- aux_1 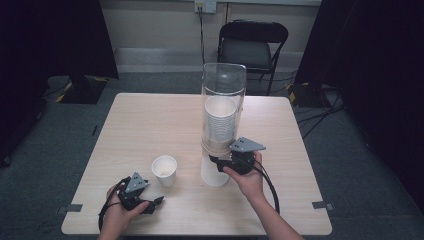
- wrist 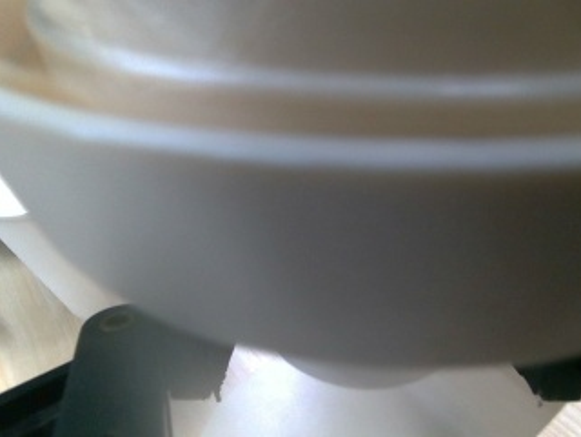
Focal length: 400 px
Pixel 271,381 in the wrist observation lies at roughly 194 mm from the camera.
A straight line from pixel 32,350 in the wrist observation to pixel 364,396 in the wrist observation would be 182 mm long.
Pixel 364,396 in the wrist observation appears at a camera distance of 184 mm.
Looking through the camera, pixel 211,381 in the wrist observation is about 75 mm away.
